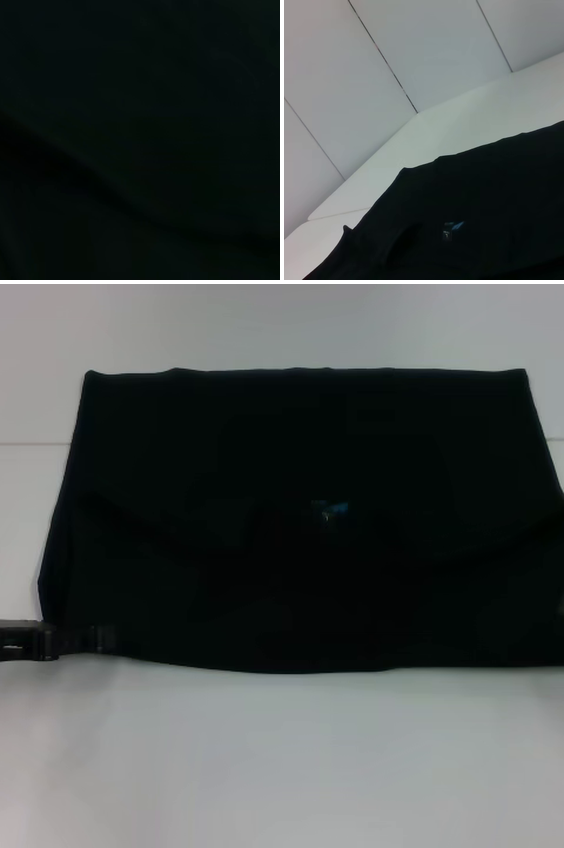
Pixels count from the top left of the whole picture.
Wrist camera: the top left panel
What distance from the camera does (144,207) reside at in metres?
0.299

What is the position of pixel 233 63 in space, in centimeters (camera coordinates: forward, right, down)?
(43.7, 4.7, -3.9)

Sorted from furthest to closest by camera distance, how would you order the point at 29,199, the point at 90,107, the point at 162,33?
the point at 162,33 > the point at 90,107 > the point at 29,199

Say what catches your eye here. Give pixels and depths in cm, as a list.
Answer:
- shirt (86, 178): 29.4 cm

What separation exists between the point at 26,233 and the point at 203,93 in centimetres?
16.1

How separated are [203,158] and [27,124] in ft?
0.289

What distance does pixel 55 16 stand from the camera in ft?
1.259

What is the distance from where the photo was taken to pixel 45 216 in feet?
0.889

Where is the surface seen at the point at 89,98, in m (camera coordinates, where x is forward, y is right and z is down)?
(0.340, -0.021, -0.017)

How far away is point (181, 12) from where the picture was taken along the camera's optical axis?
0.450m

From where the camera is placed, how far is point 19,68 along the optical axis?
0.332 meters

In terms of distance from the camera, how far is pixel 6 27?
35.5cm

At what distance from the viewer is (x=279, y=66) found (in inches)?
18.12

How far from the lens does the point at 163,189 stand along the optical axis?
317 millimetres

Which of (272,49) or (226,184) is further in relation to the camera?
(272,49)

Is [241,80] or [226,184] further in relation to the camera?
[241,80]

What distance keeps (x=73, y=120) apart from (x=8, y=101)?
29 millimetres

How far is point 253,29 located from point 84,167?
0.701 ft
